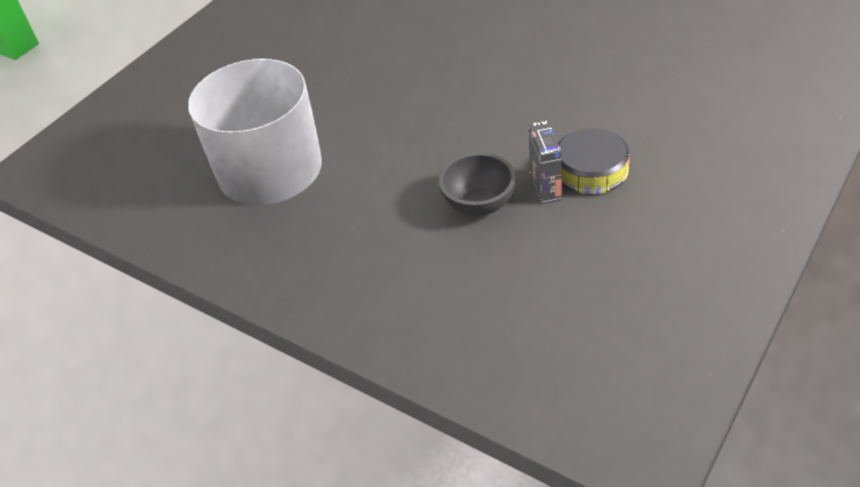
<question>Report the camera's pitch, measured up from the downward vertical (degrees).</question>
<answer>Roughly 44 degrees</answer>
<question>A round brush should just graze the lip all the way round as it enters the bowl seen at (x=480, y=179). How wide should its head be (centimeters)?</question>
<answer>Roughly 8 cm</answer>
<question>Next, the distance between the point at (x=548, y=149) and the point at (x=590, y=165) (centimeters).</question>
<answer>Roughly 7 cm</answer>
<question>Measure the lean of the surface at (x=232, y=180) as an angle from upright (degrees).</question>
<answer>Roughly 2 degrees</answer>
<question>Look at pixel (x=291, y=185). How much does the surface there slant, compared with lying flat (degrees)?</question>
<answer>Roughly 88 degrees</answer>
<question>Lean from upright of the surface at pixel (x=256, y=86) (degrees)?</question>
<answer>Roughly 1 degree</answer>
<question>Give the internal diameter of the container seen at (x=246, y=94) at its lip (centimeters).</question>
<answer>Roughly 13 cm</answer>
